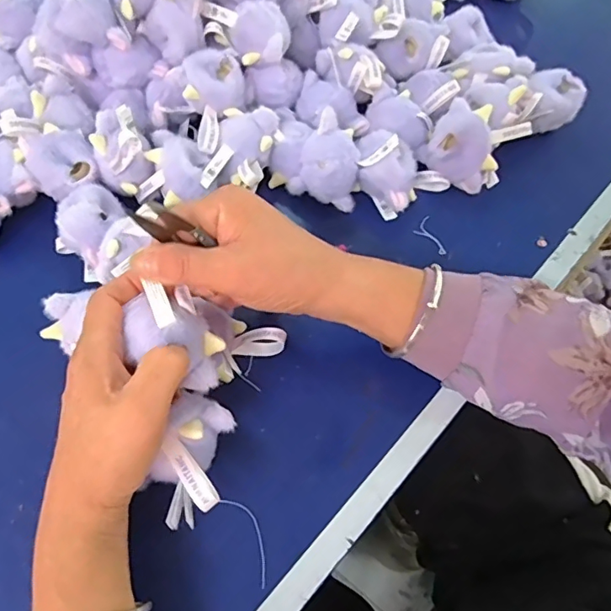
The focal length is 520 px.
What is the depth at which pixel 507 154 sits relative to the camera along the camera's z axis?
47.4 cm

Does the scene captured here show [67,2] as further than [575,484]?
No

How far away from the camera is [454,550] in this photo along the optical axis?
468 mm

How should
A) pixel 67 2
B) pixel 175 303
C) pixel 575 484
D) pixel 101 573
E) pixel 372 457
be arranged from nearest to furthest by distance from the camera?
1. pixel 101 573
2. pixel 175 303
3. pixel 372 457
4. pixel 67 2
5. pixel 575 484

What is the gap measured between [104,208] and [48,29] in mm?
160

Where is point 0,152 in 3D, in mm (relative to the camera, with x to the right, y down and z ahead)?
(-241, -120, 399)

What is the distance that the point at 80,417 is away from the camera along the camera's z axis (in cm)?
26.8

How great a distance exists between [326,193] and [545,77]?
0.230 m

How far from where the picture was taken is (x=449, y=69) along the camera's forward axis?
0.497 m

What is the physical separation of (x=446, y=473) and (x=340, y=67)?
1.214 feet

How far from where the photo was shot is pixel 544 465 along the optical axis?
1.454ft

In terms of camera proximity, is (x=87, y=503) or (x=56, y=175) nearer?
(x=87, y=503)

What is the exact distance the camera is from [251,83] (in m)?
0.458

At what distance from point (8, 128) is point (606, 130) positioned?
522 mm

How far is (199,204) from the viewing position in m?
0.301

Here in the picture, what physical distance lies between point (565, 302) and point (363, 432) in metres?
0.158

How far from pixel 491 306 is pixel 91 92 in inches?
15.11

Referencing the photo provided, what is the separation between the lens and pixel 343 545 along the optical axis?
1.064ft

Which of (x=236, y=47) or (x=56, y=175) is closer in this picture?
(x=56, y=175)

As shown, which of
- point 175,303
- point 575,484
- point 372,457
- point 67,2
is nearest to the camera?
point 175,303

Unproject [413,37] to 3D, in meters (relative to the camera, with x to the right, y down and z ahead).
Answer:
(0.099, -0.247, 0.491)

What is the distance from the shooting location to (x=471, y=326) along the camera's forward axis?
324 mm

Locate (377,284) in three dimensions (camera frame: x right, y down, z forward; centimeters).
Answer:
(4.4, -1.3, 32.0)
